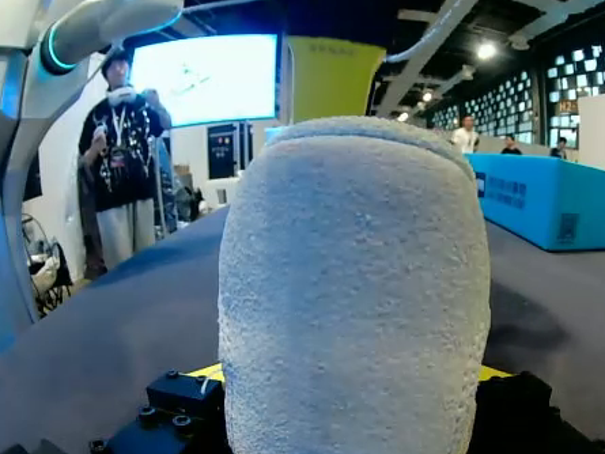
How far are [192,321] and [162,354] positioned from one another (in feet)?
0.15

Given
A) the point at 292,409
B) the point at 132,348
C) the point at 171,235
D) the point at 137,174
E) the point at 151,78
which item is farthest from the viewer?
the point at 151,78

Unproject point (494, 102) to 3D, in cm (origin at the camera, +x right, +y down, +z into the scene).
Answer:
(442.1, -317.9, 530.0)

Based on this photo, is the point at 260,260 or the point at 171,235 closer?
the point at 260,260

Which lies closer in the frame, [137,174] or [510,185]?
[510,185]

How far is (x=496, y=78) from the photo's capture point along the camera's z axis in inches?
200.93

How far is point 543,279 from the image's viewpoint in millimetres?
229

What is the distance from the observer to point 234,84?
5.729 feet

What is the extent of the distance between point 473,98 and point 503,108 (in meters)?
0.83

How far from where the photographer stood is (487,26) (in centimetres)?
388.7

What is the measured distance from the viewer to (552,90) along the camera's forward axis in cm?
376.6

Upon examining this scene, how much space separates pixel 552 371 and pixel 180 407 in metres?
0.20

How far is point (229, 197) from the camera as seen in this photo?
4.56 m

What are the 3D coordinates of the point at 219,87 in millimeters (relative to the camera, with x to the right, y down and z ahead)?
(-592, -945, 1735)

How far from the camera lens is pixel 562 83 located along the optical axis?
343.9 cm

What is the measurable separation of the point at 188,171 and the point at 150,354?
12.410 ft

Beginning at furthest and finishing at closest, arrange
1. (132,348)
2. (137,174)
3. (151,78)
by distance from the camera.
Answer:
(151,78), (137,174), (132,348)

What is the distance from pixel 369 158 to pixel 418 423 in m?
0.05

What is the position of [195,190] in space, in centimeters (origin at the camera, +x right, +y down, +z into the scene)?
(-165.6, -56.8, 416.2)

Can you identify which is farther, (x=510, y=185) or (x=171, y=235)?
(x=171, y=235)

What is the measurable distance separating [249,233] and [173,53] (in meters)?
2.19

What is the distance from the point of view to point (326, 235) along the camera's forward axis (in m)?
0.05

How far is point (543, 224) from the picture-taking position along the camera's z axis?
316 mm
